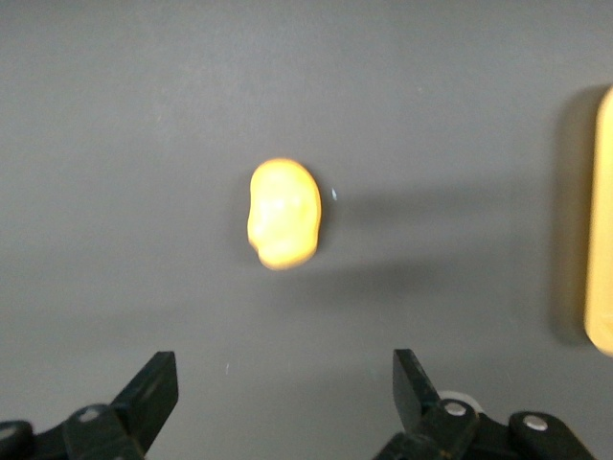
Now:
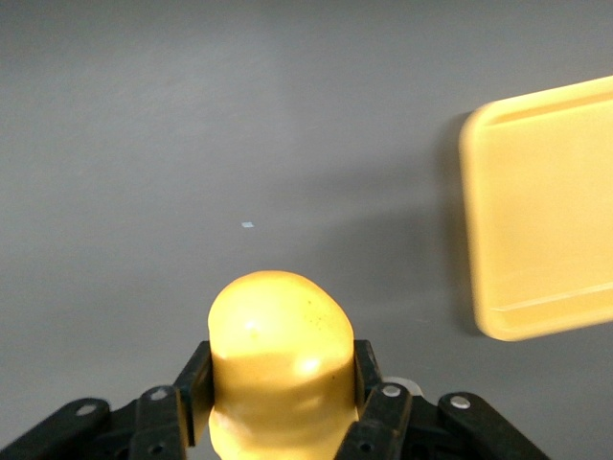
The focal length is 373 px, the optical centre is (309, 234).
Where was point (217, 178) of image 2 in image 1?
[308, 138]
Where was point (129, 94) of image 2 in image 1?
[224, 35]
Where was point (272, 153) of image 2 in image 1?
[372, 115]
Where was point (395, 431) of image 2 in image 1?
on the gripper
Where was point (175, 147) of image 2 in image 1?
[266, 98]
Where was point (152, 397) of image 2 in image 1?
on the gripper
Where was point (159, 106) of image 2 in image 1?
[255, 51]
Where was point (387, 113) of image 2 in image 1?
[505, 81]
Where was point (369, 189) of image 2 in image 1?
[473, 165]
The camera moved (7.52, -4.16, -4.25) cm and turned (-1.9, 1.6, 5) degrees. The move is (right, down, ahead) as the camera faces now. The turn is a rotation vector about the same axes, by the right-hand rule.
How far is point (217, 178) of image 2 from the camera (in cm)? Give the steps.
Match in image 1: (308, 138)
Lens distortion: small
With the camera's turn undone = (308, 138) rotated by (1.9, -1.6, -5) degrees = (289, 126)
Disparity in x = 289 - 217 = 72 px
Pixels from centre = 289 - 309 = -20 px
Depth = (focal length * move right - pixels from centre * move ahead) / disparity = (373 * 7.52 - (-20) * (-4.25)) / 72 = (2804.96 - 85) / 72 = 2719.96 / 72 = 37.8 cm
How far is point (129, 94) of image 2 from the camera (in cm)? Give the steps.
Match in image 1: (224, 35)
Lens distortion: small
With the camera's turn undone = (224, 35) rotated by (1.9, -1.6, -5) degrees = (193, 26)
Disparity in y = 26 - 94 = -68 px
Pixels from centre = 26 - 234 = -208 px
Depth = (focal length * move down - pixels from centre * move ahead) / disparity = (373 * (-4.16) - (-208) * (-4.25)) / (-68) = (-1551.68 - 884) / (-68) = -2435.68 / (-68) = 35.8 cm
